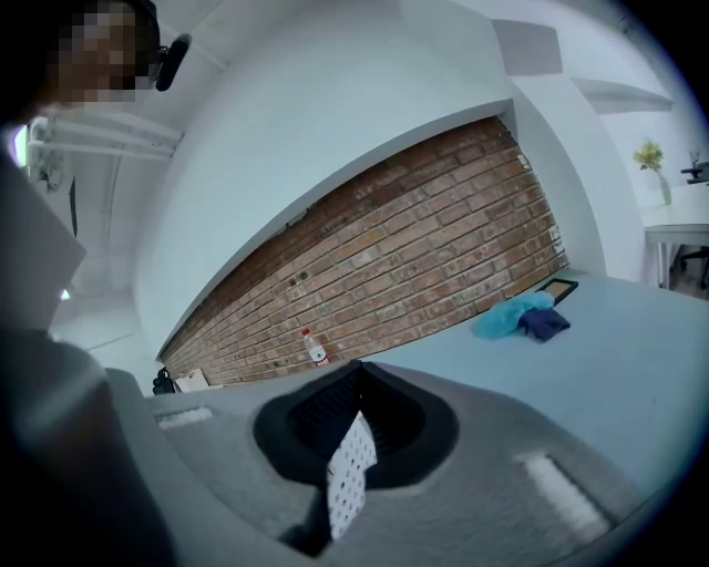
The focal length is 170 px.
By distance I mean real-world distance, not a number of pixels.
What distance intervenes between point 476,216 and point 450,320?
0.399 meters

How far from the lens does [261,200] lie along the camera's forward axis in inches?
22.37

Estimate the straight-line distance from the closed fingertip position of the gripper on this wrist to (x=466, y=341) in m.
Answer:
0.520

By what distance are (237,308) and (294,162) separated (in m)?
0.861

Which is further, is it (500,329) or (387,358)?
(387,358)

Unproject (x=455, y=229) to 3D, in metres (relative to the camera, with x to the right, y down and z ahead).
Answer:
(0.349, -0.175, 0.537)

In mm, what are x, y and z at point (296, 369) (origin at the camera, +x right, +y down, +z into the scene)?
(-337, 497, 823)

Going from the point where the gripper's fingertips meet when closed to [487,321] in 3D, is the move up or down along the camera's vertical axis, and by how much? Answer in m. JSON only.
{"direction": "down", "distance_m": 0.081}

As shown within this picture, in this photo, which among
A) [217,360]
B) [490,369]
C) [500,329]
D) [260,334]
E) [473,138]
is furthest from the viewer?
[217,360]

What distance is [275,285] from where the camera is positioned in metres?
0.770

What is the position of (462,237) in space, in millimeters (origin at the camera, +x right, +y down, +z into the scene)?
(374, -147, 535)

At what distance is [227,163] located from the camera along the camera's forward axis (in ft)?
1.960

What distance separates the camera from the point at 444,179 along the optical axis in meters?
0.518

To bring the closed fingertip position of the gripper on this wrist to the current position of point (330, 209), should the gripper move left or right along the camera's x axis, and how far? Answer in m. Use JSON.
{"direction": "left", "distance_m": 0.103}

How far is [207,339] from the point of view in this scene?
1.068 metres

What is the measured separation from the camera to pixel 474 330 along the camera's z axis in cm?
48.6

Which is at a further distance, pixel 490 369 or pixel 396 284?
pixel 396 284

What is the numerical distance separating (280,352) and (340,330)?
16.22 inches

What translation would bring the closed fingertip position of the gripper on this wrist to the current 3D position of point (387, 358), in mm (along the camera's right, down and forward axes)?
(122, 259, 510)

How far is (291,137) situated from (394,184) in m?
0.431

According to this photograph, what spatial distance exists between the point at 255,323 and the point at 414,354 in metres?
0.844

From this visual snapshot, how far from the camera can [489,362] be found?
33.6cm

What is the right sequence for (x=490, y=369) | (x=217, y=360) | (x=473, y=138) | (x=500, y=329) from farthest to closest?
(x=217, y=360) > (x=473, y=138) > (x=500, y=329) > (x=490, y=369)

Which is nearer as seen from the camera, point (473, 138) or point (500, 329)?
point (500, 329)

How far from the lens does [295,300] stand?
0.752 m

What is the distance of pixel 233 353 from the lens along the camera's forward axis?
0.980 meters

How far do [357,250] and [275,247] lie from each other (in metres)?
0.401
